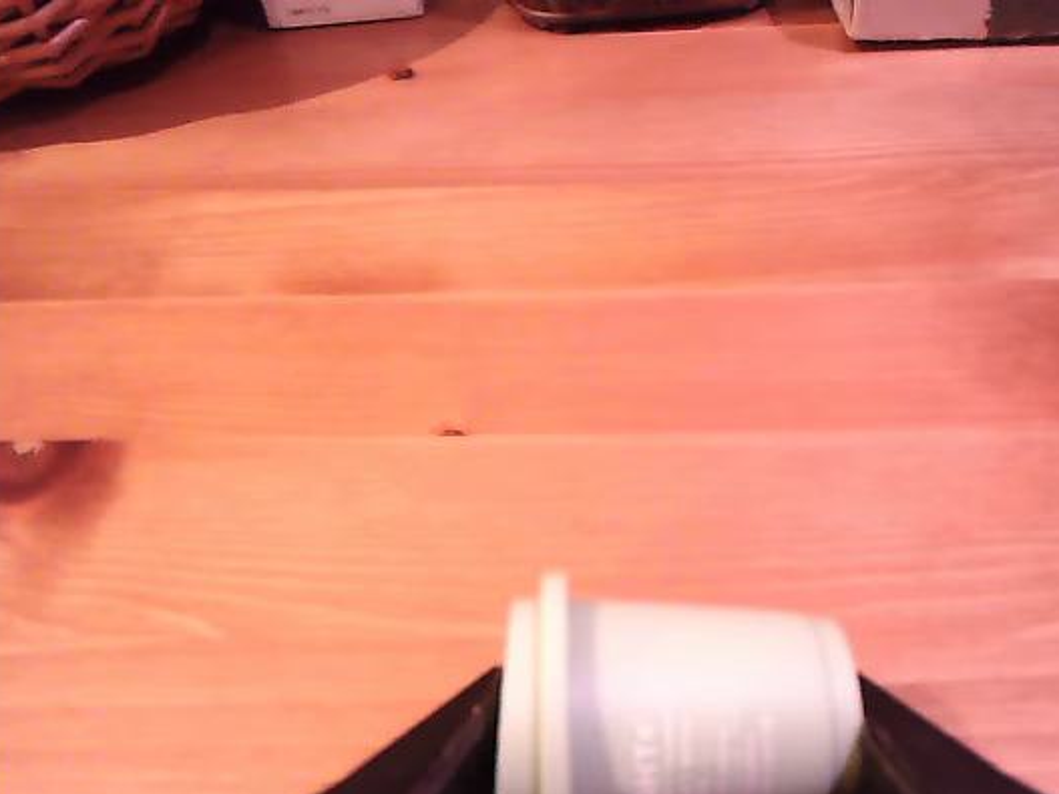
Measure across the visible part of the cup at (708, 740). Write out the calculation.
Physical size: about 4.2 cm
Edge pixels: (498, 718), (856, 757)
Apparent size = sqrt((856 - 498)^2 + (757 - 718)^2) = 360 px
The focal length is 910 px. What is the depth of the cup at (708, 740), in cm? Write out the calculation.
Depth = focal length * physical size / apparent size = 910 * 4.2 / 360 = 10.6 cm
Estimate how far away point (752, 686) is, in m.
0.109
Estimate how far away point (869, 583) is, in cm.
15.2
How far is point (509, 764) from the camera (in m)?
0.105
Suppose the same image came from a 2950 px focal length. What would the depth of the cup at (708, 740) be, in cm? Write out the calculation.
Depth = focal length * physical size / apparent size = 2950 * 4.2 / 360 = 34.4 cm
